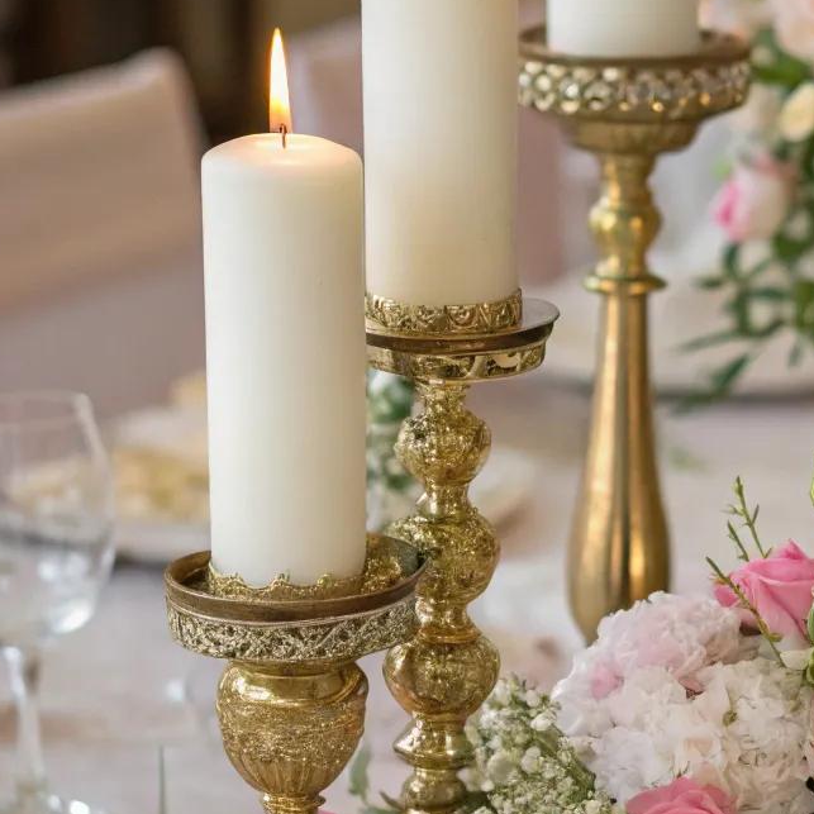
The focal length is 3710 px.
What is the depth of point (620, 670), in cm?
155.8
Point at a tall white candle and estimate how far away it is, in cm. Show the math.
Position in the image: (284, 353)
Endpoints: (280, 39), (299, 584)
Apparent size = sqrt((299 - 280)^2 + (584 - 39)^2) = 545 px
True size ≈ 21.6 cm
Distance = focal length * true size / apparent size = 3710 * 21.6 / 545 = 147.0 cm
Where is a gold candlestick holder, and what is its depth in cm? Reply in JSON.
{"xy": [444, 585], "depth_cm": 156.9}
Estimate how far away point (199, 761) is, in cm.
197.0
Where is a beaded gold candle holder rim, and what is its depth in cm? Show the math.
Position in the image: (295, 610)
Endpoints: (169, 620), (414, 599)
Apparent size = sqrt((414 - 169)^2 + (620 - 599)^2) = 246 px
True size ≈ 9.7 cm
Distance = focal length * true size / apparent size = 3710 * 9.7 / 246 = 146.3 cm
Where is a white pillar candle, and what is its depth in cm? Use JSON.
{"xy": [441, 84], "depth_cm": 154.5}
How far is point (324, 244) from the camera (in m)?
1.452
